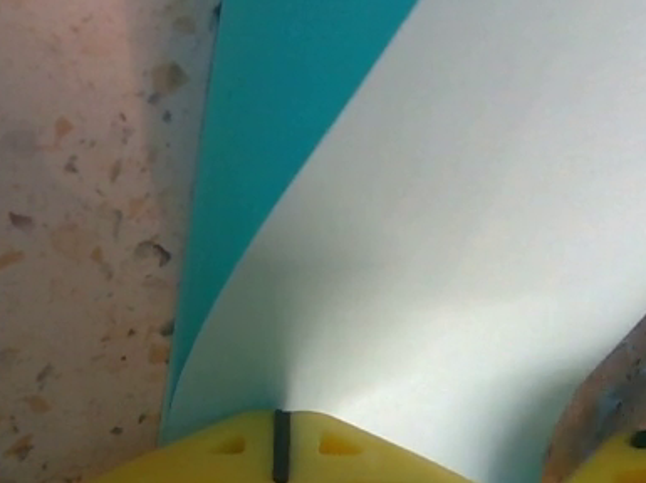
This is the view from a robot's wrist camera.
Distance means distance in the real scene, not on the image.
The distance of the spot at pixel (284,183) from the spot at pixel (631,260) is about 10.0 centimetres.
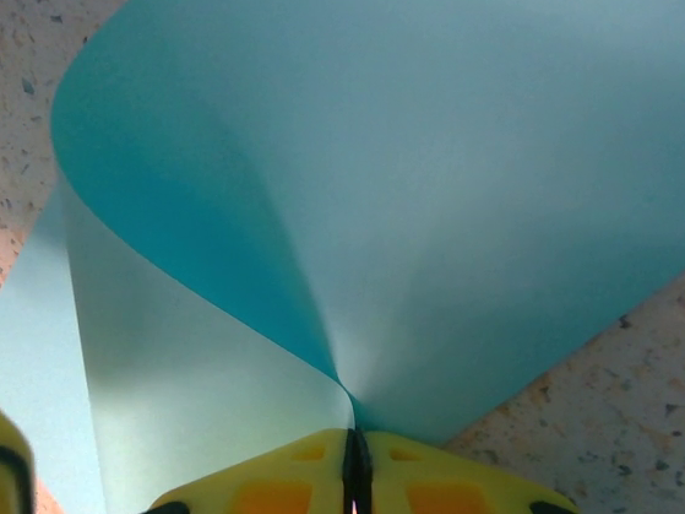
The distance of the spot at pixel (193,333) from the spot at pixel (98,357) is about 3.1 centimetres.
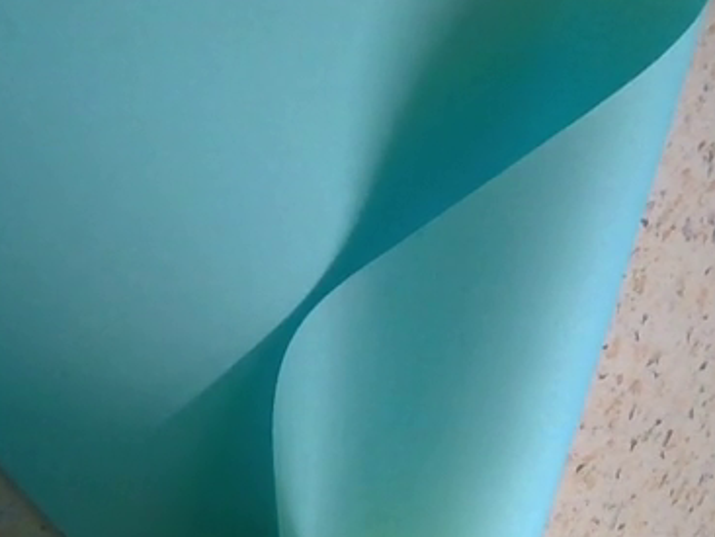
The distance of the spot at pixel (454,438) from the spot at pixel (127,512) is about 4.8 centimetres.
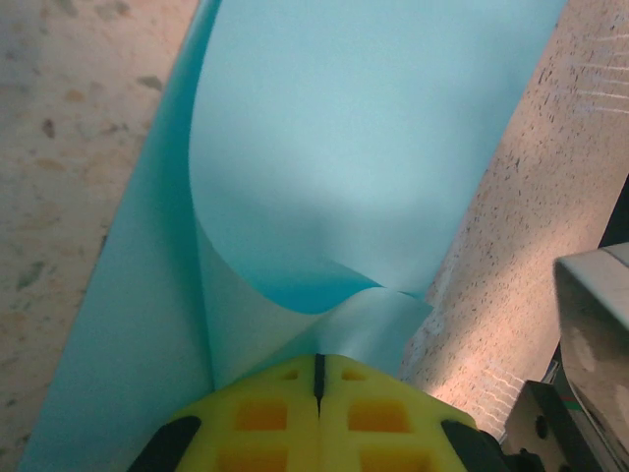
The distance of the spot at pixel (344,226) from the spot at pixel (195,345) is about 4.0 centimetres.
